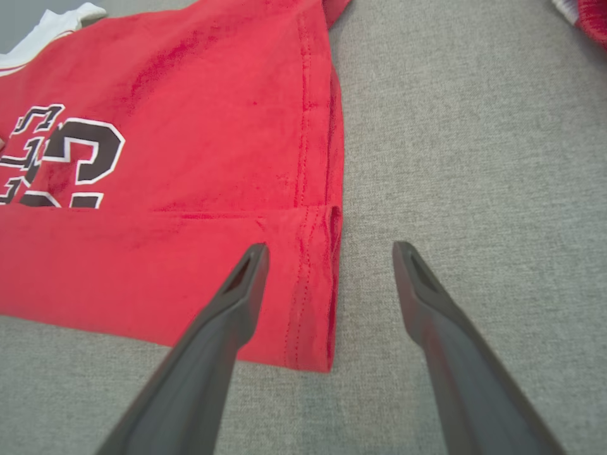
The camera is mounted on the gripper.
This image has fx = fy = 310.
Estimate the distance from the camera to the spot at column 494, row 31. Report lengths in cm. 16.7 cm
What's the distance from my viewpoint to the spot at column 130, row 384? Report lengths in cm. 16.3 cm
Is the spot at column 221, row 305 set back farther from the camera than the spot at column 422, row 64? Reply YES or NO. NO
Between the spot at column 161, row 331 and the spot at column 591, row 268, which is further from where the shot was taken? the spot at column 161, row 331
